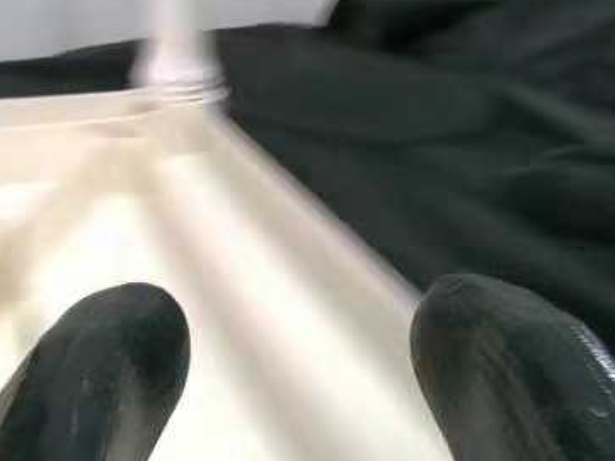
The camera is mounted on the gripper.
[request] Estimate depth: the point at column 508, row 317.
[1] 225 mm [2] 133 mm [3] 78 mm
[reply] 3
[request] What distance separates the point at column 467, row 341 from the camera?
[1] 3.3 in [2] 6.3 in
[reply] 1
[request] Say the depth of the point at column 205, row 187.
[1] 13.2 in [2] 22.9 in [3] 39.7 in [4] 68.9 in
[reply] 1
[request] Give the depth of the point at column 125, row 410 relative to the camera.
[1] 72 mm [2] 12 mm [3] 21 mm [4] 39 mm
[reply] 1
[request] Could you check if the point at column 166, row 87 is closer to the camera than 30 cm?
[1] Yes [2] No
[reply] 2
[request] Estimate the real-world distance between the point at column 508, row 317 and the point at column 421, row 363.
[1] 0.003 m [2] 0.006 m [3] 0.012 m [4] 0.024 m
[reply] 4
